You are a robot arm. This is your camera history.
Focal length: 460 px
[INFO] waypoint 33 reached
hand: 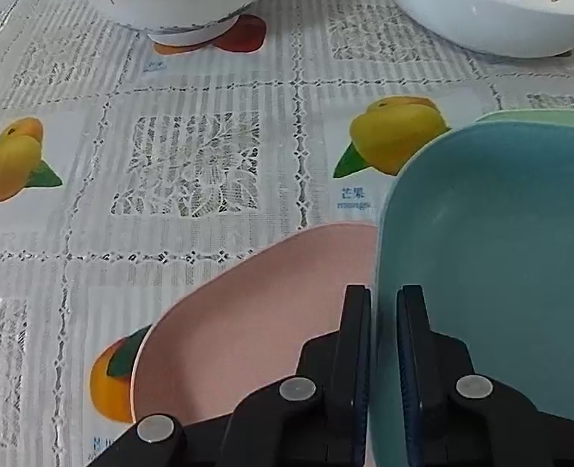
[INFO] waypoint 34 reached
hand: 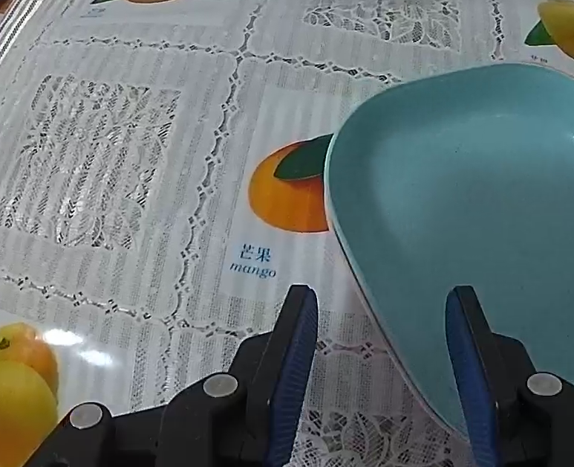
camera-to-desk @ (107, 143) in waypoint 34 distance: 18.8 cm
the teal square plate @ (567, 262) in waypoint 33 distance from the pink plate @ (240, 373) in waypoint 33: 13.6 cm
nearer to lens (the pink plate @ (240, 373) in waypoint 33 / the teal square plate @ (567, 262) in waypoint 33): the teal square plate
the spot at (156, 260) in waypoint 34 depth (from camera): 16.8 cm
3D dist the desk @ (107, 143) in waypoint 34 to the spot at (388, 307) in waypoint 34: 13.6 cm
